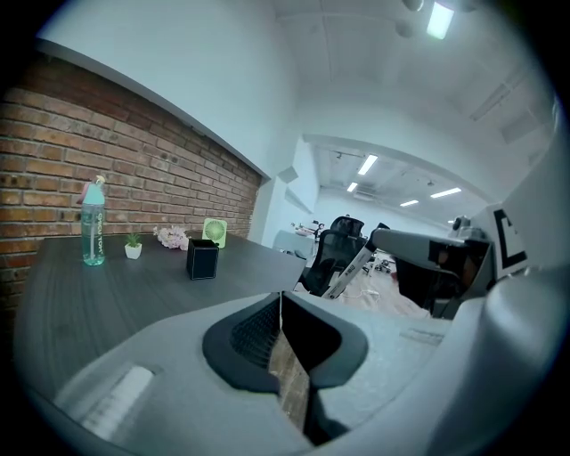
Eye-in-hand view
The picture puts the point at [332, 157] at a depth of 3.62 m.
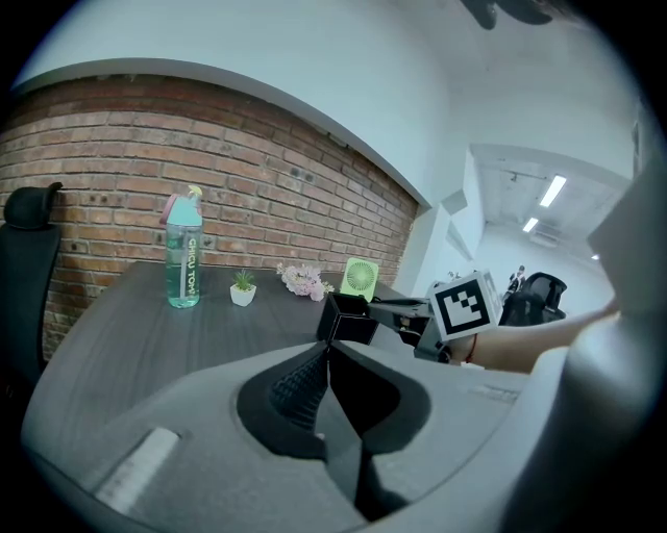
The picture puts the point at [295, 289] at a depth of 0.53 m.
